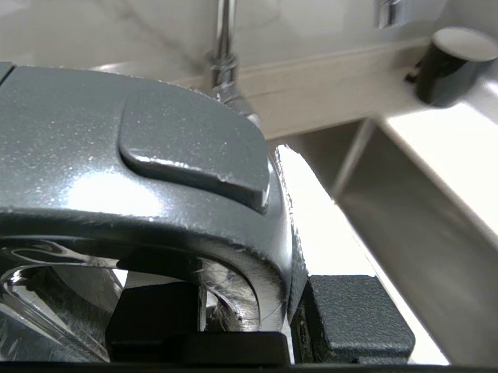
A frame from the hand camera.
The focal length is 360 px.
Q1. I need the width of the black mug. I need it in metres. A rough figure will do. Answer in a sentence.
A1. The breadth of the black mug is about 0.09 meters.

Q2. Is it the tap or the black mug that's farther from the camera? Answer in a sentence.
A2. Looking at the tap and the black mug, the one further back is the black mug.

Q3. How far apart, point to point, are the tap and the black mug in metres? A rough figure will do. Answer in a sentence.
A3. The direct distance between the tap and the black mug works out to 0.34 meters.

